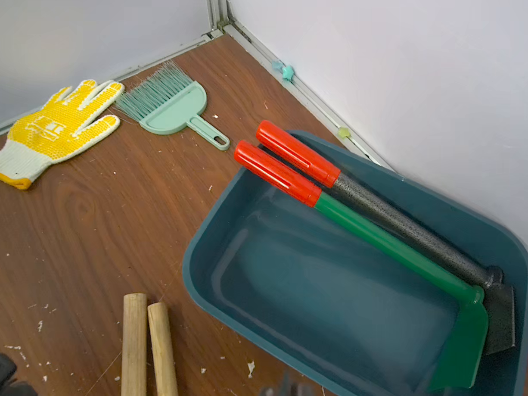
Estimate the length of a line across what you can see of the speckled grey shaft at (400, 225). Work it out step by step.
Actual size ≈ 21.6 cm
Edge pixels: (335, 182), (491, 284)
Apparent size = sqrt((491 - 335)^2 + (284 - 182)^2) = 186 px
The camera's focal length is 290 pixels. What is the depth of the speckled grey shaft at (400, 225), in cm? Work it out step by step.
Distance from the camera = focal length * actual size / apparent size = 290 * 21.6 / 186 = 33.7 cm
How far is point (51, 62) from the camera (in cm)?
47.3
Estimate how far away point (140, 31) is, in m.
0.526
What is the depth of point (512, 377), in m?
0.277
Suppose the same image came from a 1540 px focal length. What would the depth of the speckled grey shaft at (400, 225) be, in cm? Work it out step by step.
Distance from the camera = focal length * actual size / apparent size = 1540 * 21.6 / 186 = 178.8 cm
